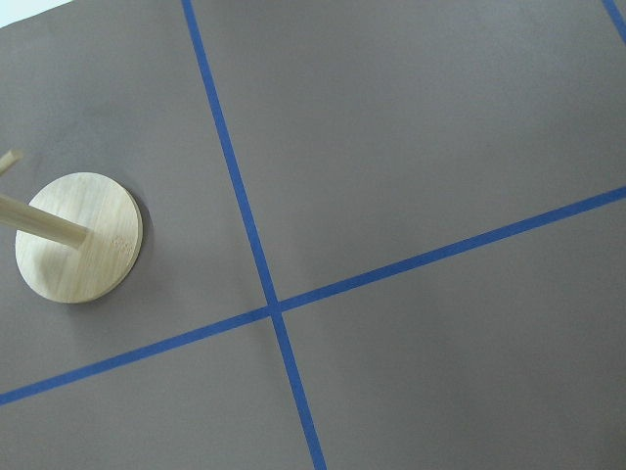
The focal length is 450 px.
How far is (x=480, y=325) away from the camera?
39.4 cm

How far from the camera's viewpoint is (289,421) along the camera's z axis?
1.296 ft

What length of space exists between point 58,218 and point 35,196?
7.2 centimetres

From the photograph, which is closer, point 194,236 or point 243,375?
point 243,375

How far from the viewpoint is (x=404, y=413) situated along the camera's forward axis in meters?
0.39

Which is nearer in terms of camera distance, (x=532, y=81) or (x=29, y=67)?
(x=532, y=81)

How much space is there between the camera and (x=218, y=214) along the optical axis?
0.44 metres

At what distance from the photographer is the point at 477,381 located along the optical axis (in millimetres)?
385

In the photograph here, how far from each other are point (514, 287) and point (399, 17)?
11.36 inches

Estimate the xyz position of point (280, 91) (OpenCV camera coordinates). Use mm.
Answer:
(-34, -147, 459)

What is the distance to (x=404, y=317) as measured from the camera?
0.40 meters

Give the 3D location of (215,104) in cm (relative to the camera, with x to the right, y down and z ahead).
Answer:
(-10.0, -13.6, 46.4)

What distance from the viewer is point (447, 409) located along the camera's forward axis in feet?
1.26

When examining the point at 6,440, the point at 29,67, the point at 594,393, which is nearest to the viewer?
the point at 594,393

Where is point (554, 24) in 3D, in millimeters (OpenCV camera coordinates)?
(235, -208, 443)

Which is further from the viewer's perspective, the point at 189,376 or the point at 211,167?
the point at 211,167

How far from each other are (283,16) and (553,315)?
391 millimetres

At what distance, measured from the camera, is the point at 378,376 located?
1.295 feet

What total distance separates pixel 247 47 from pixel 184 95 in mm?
83

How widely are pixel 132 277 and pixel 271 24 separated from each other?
0.29 metres

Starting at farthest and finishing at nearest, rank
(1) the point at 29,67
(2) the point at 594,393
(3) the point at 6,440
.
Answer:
(1) the point at 29,67 > (3) the point at 6,440 > (2) the point at 594,393

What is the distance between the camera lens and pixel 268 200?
1.436 ft

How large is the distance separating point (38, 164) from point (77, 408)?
25.0cm
